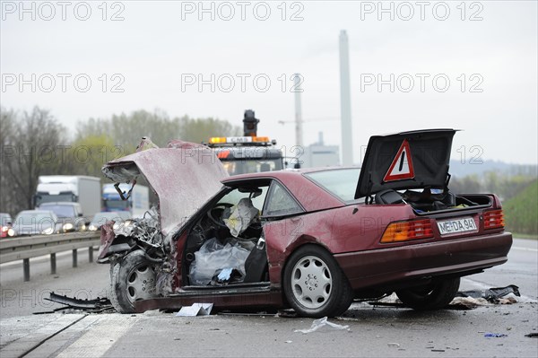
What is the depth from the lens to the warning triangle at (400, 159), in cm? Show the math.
Edge pixels: (403, 139), (403, 180)
True size across the view ≈ 36.0 cm
Size in pixels = 180 - 139 = 41 px
Focal length ≈ 890 px
Distance = focal length * true size / size in pixels = 890 * 36.0 / 41 = 781.5 cm
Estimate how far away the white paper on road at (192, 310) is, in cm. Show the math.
Edge pixels: (179, 309), (211, 309)
True size across the view ≈ 31.3 cm
Size in pixels = 211 - 179 = 32 px
Distance = focal length * true size / size in pixels = 890 * 31.3 / 32 = 870.5 cm
